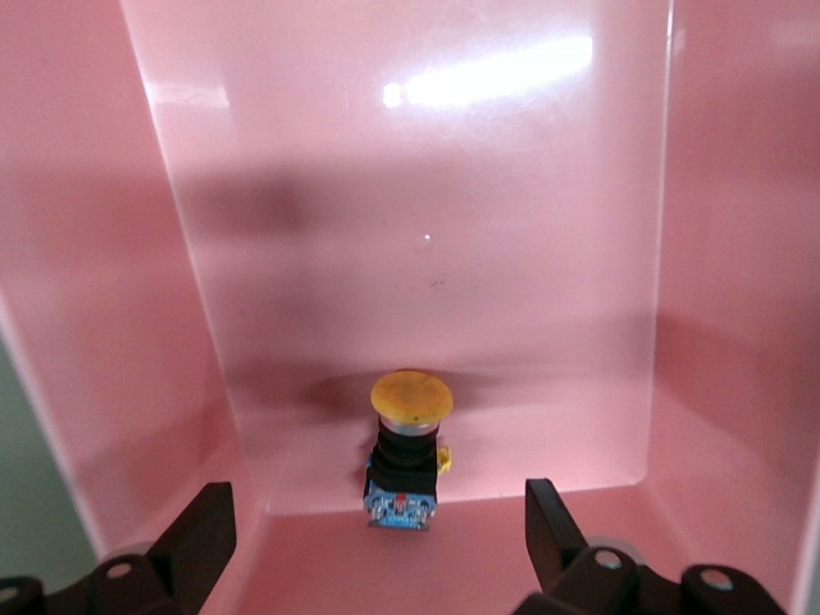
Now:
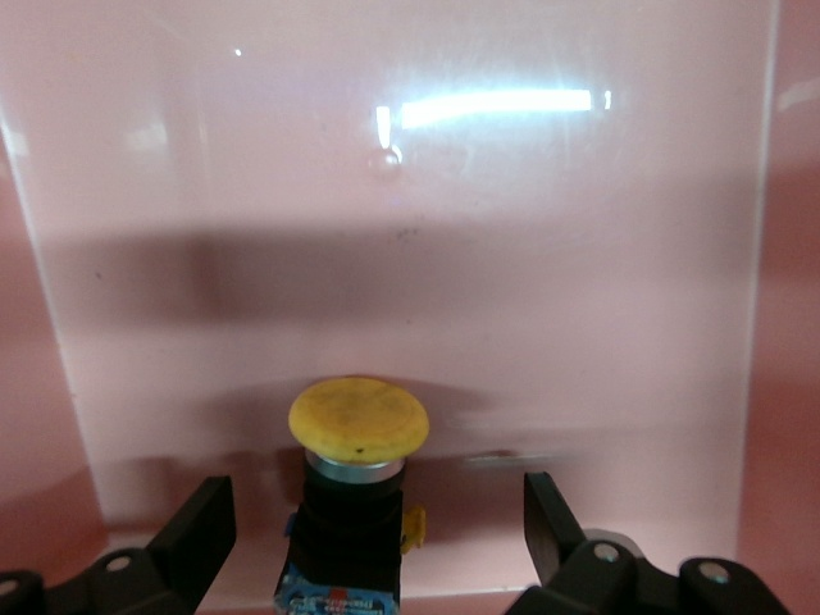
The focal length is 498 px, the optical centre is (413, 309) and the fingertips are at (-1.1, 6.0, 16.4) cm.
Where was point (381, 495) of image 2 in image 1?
[425, 442]
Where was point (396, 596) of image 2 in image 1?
[435, 499]
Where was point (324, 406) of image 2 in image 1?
[392, 392]
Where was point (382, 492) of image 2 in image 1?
[426, 440]
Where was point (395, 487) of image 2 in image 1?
[433, 437]
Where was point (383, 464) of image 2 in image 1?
[427, 424]
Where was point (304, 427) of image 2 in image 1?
[382, 405]
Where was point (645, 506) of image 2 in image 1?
[588, 436]
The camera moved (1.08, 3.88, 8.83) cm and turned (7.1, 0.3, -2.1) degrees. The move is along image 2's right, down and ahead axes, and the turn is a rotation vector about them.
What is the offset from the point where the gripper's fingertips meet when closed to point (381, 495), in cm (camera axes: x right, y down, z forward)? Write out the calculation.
Match in image 1: (425, 442)
Lens distortion: small
Without the rotation = (425, 442) rotated by (-7.1, -0.3, 2.1) degrees = (417, 511)
Parallax in x = 417 - 381 = 36 px
Pixels from centre = 417 - 413 = 4 px
Depth = (focal length · move right - pixels from centre · move ahead) / parallax = (498 · 1.08 - 4 · 8.83) / 36 = (537.84 - 35.32) / 36 = 502.52 / 36 = 14.0 cm
Right of the camera = (x - centre x) · depth / focal length = (381 - 413) · 14.0 / 498 = -0.9 cm
Down from the camera = (y - centre y) · depth / focal length = (495 - 309) · 14.0 / 498 = 5.2 cm
From the fingertips = (right, down, depth) - fingertips = (-0.9, 5.2, 14.0) - (-1.1, 6.0, 16.4) = (0.2, -0.8, -2.4) cm
Between the fingers? yes
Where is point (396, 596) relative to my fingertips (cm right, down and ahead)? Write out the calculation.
Match in image 1: (435, 499)
Lens distortion: small
Without the rotation = (435, 499) rotated by (-7.1, -0.3, 2.1) degrees = (425, 574)
Parallax in x = 425 - 396 = 29 px
Pixels from centre = 425 - 413 = 12 px
Depth = (focal length · move right - pixels from centre · move ahead) / parallax = (498 · 1.08 - 12 · 8.83) / 29 = (537.84 - 105.96) / 29 = 431.88 / 29 = 14.9 cm
Right of the camera = (x - centre x) · depth / focal length = (396 - 413) · 14.9 / 498 = -0.5 cm
Down from the camera = (y - centre y) · depth / focal length = (596 - 309) · 14.9 / 498 = 8.6 cm
From the fingertips = (right, down, depth) - fingertips = (-0.5, 8.6, 14.9) - (-1.1, 6.0, 16.4) = (0.6, 2.6, -1.5) cm
Between the fingers? no
